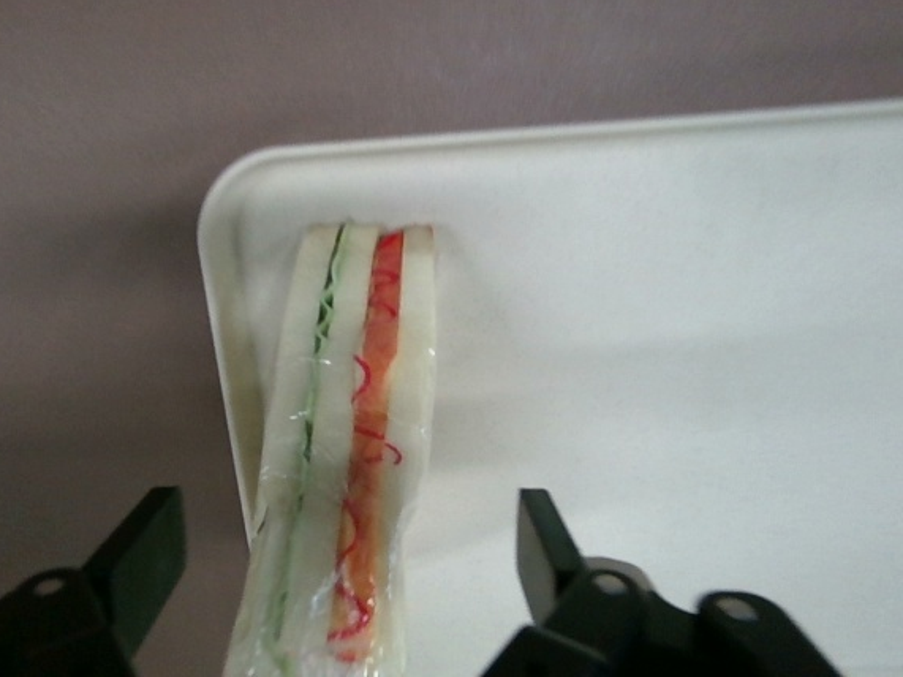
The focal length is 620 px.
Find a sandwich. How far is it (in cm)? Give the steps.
Pixel: (350, 440)
Edge pixels: (262, 443), (425, 464)
Size in pixels = sqrt((425 - 262)**2 + (464 - 443)**2) = 164 px
Real size ~ 4.9 cm
Distance from the camera = focal length * real size / size in pixels = 620 * 4.9 / 164 = 18.5 cm
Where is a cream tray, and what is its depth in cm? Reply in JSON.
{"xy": [650, 282], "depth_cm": 23.5}
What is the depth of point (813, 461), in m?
0.254
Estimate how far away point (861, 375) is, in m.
0.244
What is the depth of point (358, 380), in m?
0.189
